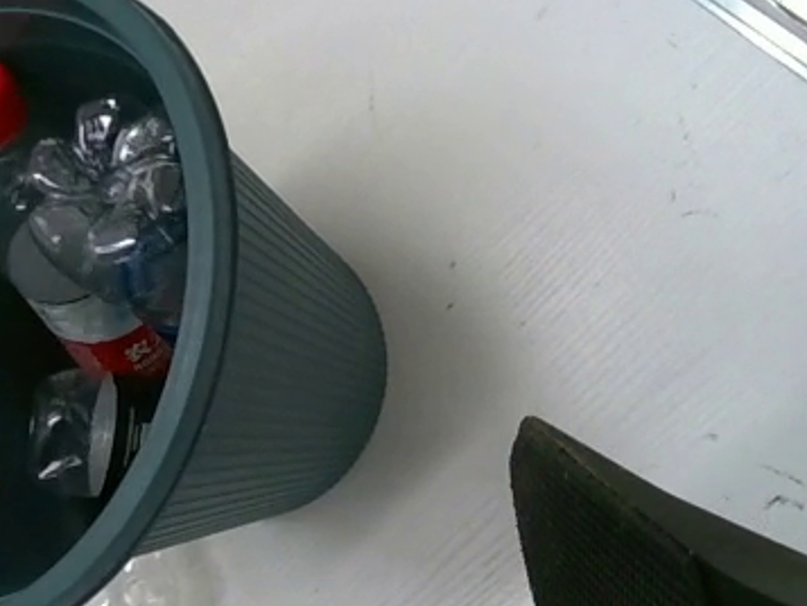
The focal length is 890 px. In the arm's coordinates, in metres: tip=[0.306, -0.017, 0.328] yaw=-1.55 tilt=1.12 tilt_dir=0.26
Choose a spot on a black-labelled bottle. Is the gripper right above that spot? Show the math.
Black-labelled bottle: pixel (93, 430)
Going straight down, the gripper lands at: (547, 479)
Offset right in the image ≈ -0.171 m
Offset up in the image ≈ 0.018 m
Image right, in the arm's axes = (cos(yaw), sin(yaw)) = (cos(-1.55), sin(-1.55)) = (0.021, -1.000)
Image up, in the arm's axes = (-sin(yaw), cos(yaw)) = (1.000, 0.021)
Move = offset right × image right + offset up × image up = -0.171 × (0.021, -1.000) + 0.018 × (1.000, 0.021) = (0.014, 0.171) m
Target = tip + move = (0.306, -0.017) + (0.014, 0.171) = (0.320, 0.154) m
Length of the move = √(0.014² + 0.171²) = 0.172 m
Lined up (within 0.02 m)? 0.172 ≥ 0.02, so no
